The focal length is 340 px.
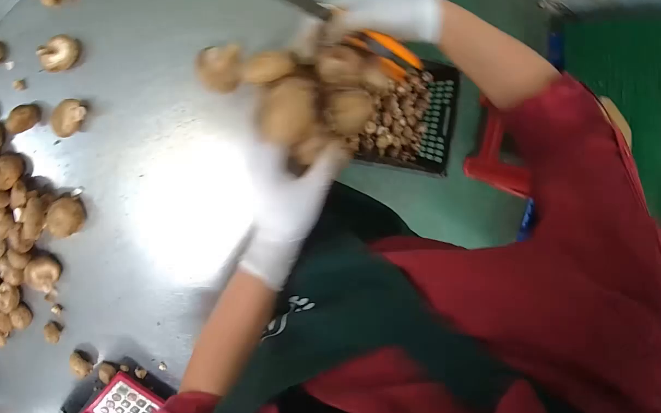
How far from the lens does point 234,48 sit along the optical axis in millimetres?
294

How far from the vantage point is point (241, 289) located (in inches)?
12.07

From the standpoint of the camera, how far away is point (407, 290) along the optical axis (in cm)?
22.3

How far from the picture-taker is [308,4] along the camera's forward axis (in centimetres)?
26.4

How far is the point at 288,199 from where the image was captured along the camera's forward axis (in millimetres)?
304

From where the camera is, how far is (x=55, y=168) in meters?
0.314

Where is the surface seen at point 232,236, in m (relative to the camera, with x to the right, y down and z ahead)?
(-0.115, 0.036, 0.384)

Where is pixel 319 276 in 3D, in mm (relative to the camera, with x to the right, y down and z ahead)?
(-10, 67, 320)

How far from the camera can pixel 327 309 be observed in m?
0.282

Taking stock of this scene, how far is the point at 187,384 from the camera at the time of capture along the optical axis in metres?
0.278

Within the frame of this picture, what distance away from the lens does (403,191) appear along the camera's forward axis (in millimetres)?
1358

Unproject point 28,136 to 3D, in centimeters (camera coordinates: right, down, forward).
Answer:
(-38.1, -9.7, 29.5)
